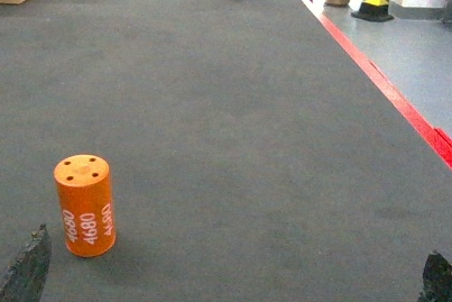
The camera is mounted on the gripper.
Prompt: Could you tell me how long the orange cap @ (85, 207) is in the real world?
Response: Estimated 9.0 cm.

Prompt: Set the gripper width for the orange cap @ (85, 207): how wide is it?
Response: Best guess: 4.2 cm.

Prompt: distance camera the orange cap @ (85, 207)
Response: I'd say 36.8 cm.

